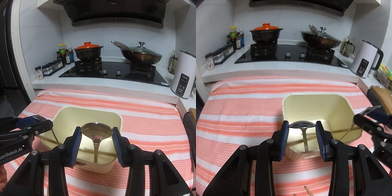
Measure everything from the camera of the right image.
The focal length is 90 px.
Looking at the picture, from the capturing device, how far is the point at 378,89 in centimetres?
38.3

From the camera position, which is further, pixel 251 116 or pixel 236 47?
pixel 236 47

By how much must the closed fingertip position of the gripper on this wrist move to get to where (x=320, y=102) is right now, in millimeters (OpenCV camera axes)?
(56, -26, 103)

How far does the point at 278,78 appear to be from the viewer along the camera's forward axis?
0.424 metres

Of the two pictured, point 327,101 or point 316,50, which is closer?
point 327,101

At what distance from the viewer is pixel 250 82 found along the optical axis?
1.280ft

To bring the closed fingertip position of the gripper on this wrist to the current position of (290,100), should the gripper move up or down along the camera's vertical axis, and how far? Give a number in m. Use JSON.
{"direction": "up", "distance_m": 0.031}

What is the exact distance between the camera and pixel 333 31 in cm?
73.9

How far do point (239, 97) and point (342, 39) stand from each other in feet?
3.673

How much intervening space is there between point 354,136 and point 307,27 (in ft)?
3.190

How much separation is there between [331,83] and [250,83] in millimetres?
404

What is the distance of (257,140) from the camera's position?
9.35 inches

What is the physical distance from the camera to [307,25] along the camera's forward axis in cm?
71.2

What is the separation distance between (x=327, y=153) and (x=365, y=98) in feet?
1.678

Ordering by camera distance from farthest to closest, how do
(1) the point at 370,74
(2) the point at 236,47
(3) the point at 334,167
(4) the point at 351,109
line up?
(2) the point at 236,47, (1) the point at 370,74, (4) the point at 351,109, (3) the point at 334,167

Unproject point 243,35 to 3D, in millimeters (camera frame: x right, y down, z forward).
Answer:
(-513, -616, 664)

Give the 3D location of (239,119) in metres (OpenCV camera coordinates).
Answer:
(-0.190, 0.072, 0.276)

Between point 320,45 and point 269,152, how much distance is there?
2.162 feet

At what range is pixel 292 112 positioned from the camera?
0.782 feet

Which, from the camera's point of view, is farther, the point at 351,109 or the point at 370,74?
the point at 370,74

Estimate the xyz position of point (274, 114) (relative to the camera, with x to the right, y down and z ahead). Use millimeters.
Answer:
(-68, 57, 307)

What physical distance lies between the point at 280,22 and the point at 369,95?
950 mm

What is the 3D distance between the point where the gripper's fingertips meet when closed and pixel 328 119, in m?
0.183

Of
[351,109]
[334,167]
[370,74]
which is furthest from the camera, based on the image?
[370,74]

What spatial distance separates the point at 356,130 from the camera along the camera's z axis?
0.159 metres

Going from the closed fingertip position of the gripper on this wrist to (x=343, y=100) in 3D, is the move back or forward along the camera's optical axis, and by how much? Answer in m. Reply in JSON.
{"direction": "forward", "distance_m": 0.087}

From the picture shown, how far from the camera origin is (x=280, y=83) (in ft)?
1.353
